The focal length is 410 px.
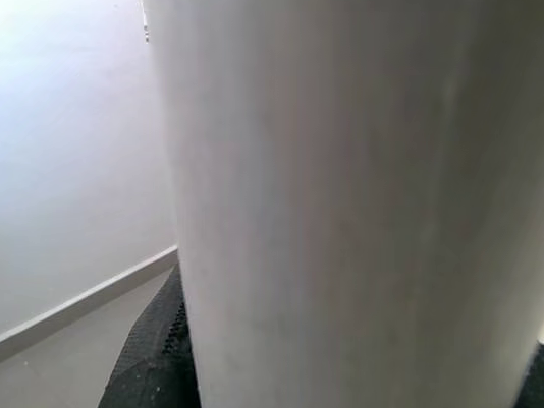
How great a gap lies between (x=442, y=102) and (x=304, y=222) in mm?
19

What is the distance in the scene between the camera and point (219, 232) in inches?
2.07

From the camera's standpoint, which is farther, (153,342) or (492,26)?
(153,342)

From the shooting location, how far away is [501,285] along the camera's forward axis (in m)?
0.052

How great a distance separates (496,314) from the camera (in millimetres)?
54

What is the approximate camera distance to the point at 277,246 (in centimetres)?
4.9

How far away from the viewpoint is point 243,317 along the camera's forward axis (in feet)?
0.183

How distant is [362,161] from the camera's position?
1.71 inches

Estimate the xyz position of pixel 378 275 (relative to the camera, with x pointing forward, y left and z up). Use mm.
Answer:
(49, -13, -8)

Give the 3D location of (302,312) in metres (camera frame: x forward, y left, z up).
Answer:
(0.052, -0.004, -0.014)

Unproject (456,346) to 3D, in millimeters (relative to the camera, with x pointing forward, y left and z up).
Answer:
(55, -24, -19)

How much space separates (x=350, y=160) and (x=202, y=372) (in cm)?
4.0

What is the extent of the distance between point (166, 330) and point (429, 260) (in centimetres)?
4.3

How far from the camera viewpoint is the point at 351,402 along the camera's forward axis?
0.058 m

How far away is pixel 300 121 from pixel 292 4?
1.1 centimetres

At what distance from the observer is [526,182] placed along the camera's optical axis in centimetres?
4.6

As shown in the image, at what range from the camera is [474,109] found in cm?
4.1

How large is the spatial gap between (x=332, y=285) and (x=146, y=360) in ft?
0.109
